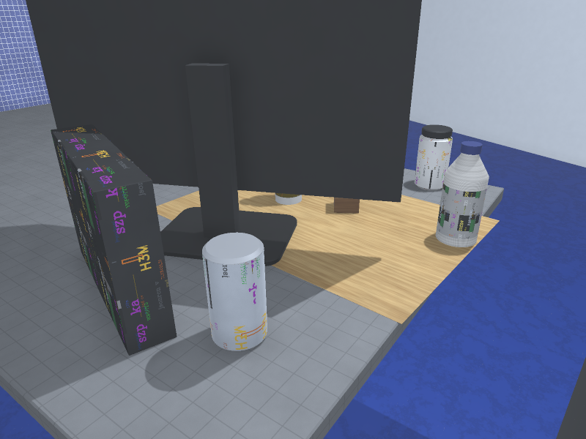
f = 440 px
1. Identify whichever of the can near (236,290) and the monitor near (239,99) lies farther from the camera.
Between the monitor near (239,99) and the can near (236,290), the one that lies farther from the camera is the monitor.
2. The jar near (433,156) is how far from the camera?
The jar near (433,156) has a depth from the camera of 0.894 metres.
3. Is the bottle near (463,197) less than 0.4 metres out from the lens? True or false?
false
